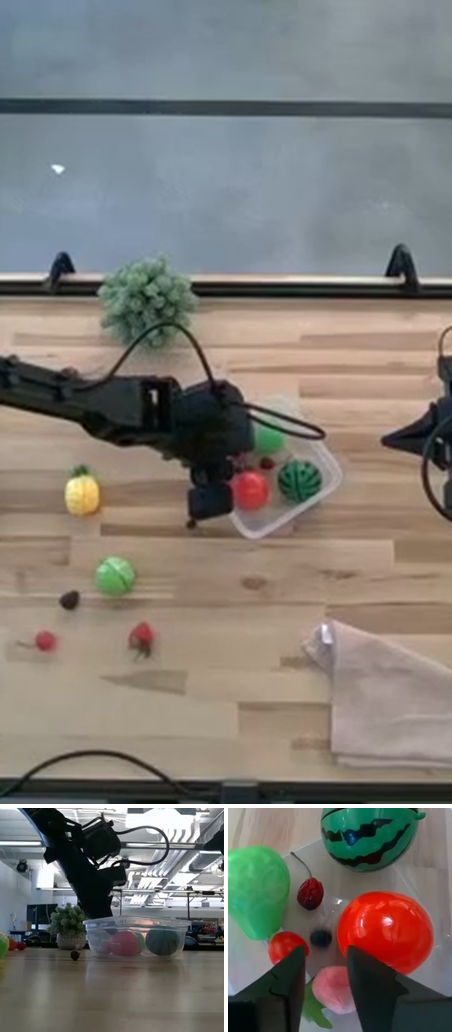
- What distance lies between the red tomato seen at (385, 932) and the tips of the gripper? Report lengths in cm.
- The distance from the fingertips to the red tomato seen at (385, 932) is 3.2 centimetres.
